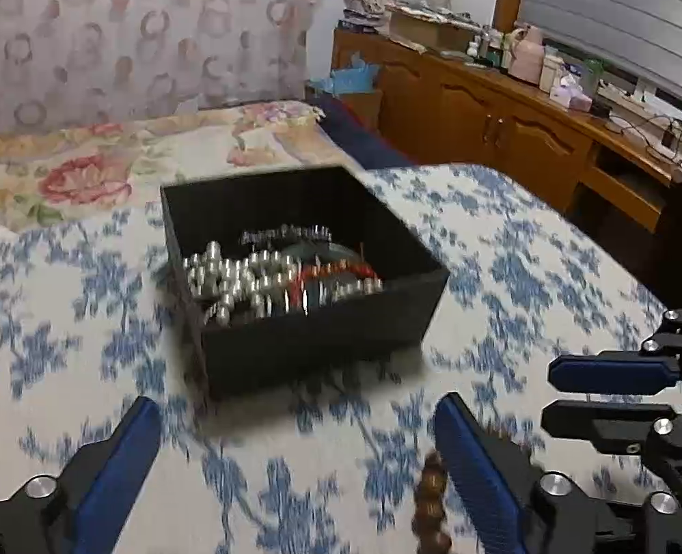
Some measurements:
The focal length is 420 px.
Checking: how far is point 514,158 from my camera right now?

1.39 metres

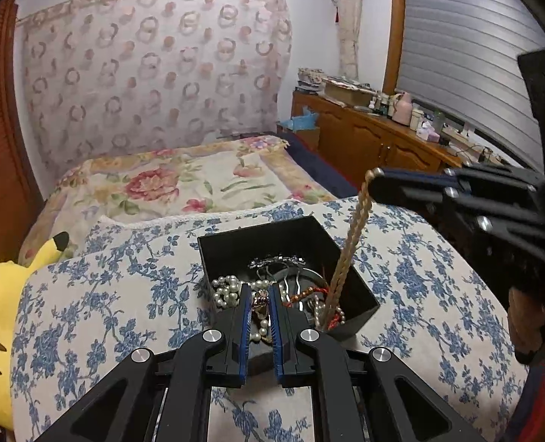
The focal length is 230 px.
Checking: how far is point 393,73 from my camera right now?

1.45 metres

